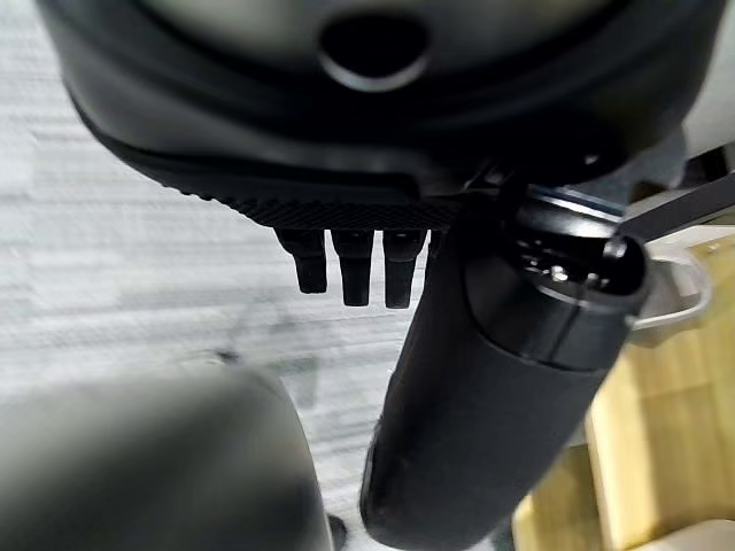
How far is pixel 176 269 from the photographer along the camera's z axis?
0.540m

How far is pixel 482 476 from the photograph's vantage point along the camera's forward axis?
0.234ft

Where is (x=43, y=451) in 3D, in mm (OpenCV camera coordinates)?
(-104, 50, 105)

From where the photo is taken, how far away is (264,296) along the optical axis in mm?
564

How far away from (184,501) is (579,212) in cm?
12.1

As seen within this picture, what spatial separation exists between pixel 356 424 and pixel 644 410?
0.396 meters

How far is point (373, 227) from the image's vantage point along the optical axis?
8.5cm

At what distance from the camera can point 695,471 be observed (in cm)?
40.1

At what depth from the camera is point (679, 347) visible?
421 mm

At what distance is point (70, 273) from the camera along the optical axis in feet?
1.663

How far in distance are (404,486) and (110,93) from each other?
0.091 meters

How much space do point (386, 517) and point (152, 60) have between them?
10.2cm

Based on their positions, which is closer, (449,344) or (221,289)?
(449,344)

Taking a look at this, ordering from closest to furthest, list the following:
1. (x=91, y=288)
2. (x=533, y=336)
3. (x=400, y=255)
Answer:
(x=533, y=336) → (x=400, y=255) → (x=91, y=288)

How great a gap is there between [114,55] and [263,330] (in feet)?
1.793

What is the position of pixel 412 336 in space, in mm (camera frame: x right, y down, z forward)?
(6, 10, 75)

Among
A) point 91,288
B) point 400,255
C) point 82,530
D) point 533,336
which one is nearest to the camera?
point 533,336

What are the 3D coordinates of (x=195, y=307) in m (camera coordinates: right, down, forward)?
(-0.291, 0.027, 0.540)

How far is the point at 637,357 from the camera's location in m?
0.404

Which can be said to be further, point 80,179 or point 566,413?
point 80,179

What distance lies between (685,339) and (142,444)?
547mm

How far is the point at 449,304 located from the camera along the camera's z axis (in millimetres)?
63

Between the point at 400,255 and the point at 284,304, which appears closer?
the point at 400,255
